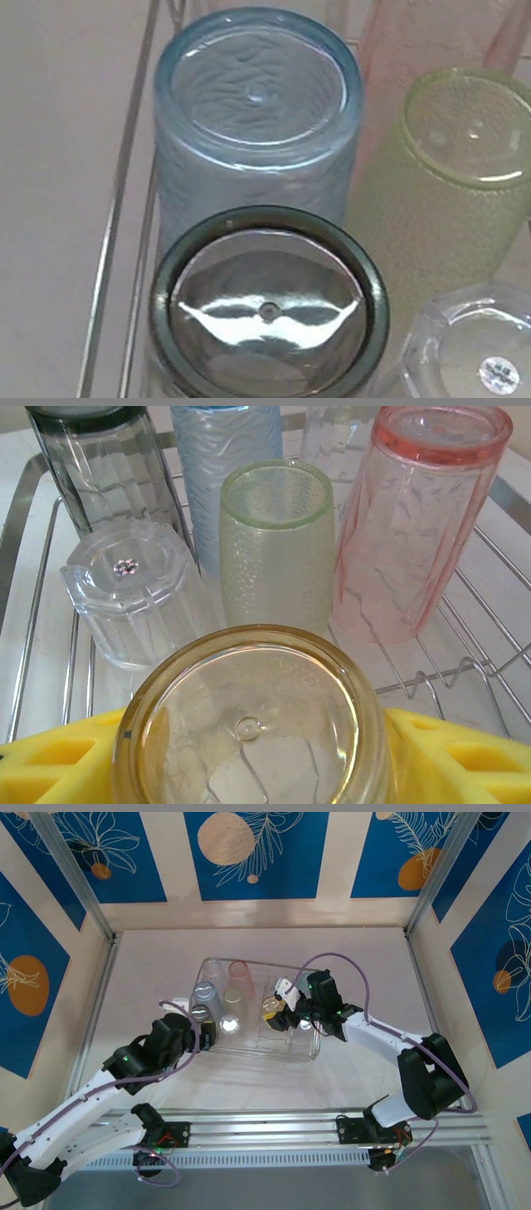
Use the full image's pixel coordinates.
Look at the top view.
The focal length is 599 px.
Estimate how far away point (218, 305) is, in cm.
14.9
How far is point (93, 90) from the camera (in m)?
0.39
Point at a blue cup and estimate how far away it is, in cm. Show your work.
Position in the image: (259, 96)
Endpoints: (155, 134), (358, 129)
Apparent size = √((358 − 155)² + (134 − 129)²) = 203 px
Real size ≈ 6.1 cm
Depth = focal length × real size / apparent size = 599 × 6.1 / 203 = 18.0 cm
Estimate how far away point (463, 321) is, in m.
0.20
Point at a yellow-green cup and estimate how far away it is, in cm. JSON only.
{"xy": [474, 141], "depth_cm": 21.0}
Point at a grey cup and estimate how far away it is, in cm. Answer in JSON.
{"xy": [267, 324], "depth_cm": 14.9}
